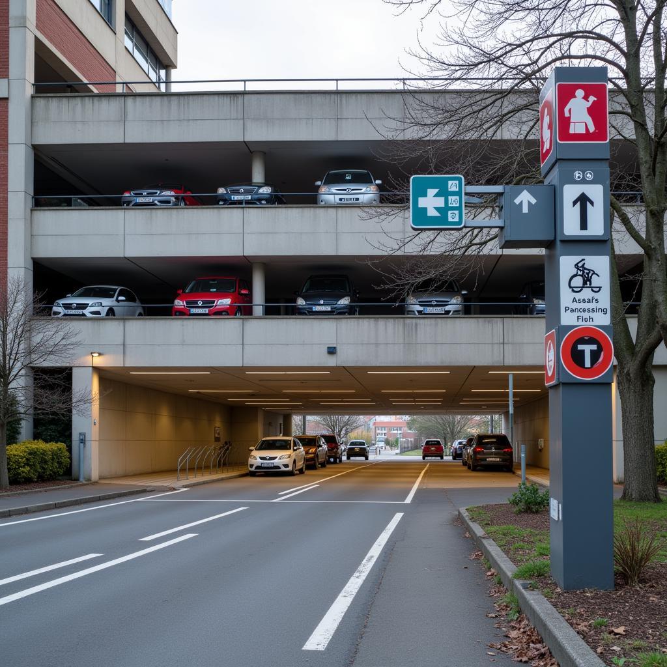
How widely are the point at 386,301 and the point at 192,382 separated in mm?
12556

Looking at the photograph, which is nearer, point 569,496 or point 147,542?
point 569,496

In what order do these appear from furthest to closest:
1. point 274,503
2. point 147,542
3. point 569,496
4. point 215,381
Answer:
point 215,381 → point 274,503 → point 147,542 → point 569,496

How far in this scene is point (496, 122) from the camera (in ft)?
46.8

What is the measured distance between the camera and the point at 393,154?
1016 inches

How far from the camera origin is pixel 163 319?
86.2ft

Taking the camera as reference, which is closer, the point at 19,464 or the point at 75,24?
the point at 19,464

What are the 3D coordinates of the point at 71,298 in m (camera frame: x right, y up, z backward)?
(-8.76, 1.17, -26.77)

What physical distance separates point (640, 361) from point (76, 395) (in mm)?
16982

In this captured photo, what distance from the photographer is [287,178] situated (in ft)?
111

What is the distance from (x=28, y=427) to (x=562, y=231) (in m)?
22.5

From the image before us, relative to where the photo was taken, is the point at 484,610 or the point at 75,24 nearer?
the point at 484,610

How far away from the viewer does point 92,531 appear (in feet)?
44.1

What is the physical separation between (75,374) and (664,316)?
2006 cm

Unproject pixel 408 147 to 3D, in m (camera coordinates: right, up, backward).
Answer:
(1.61, 3.98, -17.09)

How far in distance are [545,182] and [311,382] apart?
2418 cm

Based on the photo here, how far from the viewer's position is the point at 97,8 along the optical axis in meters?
33.8

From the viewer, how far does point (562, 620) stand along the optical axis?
231 inches

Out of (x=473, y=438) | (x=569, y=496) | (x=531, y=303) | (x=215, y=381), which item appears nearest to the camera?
(x=569, y=496)

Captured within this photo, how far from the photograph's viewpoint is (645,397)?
15688 mm

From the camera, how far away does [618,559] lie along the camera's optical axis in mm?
7297

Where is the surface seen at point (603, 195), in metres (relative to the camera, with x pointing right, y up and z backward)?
(2.59, 1.33, -7.68)

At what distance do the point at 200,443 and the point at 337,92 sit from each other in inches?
797
